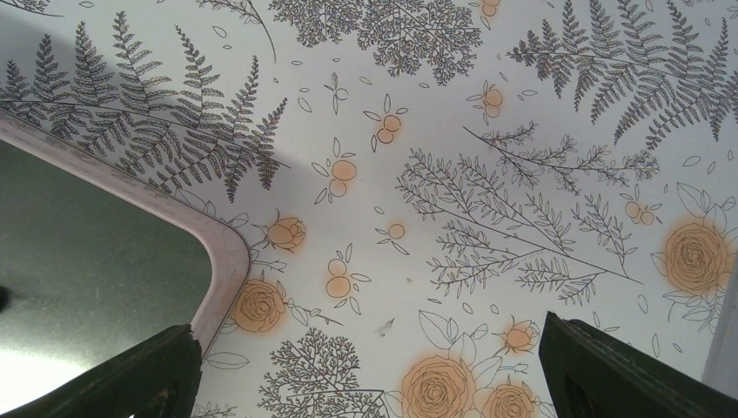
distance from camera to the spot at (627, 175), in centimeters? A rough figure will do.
22 centimeters
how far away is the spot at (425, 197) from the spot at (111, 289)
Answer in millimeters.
164 millimeters
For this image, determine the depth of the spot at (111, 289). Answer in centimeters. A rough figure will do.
18 centimeters
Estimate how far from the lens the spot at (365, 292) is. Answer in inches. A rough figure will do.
8 inches
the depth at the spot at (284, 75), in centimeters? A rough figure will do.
20 centimeters
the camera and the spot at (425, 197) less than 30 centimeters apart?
yep
